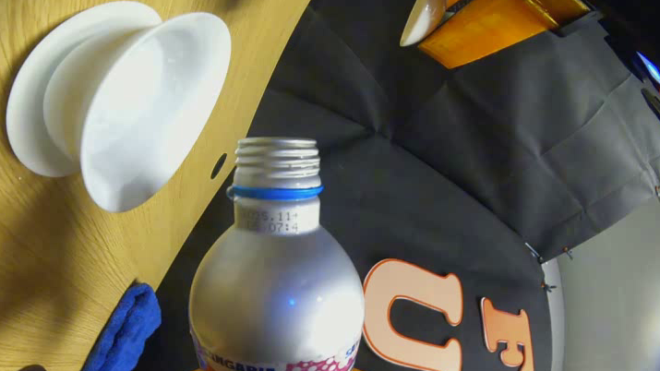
The spot at (409, 287) has a depth from the camera of 585 millimeters.
The direct distance between the spot at (354, 137) and the spot at (417, 250) works out to 361 millimeters.
From the look of it, the spot at (28, 326) is 90 millimeters from the camera.
Given the spot at (489, 195) and the spot at (297, 250), the farther one from the lens is the spot at (489, 195).
Of the spot at (417, 250) and the spot at (354, 137), the one in front from the camera's view is the spot at (417, 250).
In this image, the depth of the spot at (319, 288) is roughly 81 millimeters.
A straight line from the spot at (28, 326) to the spot at (297, 250) would be 188 millimeters long.
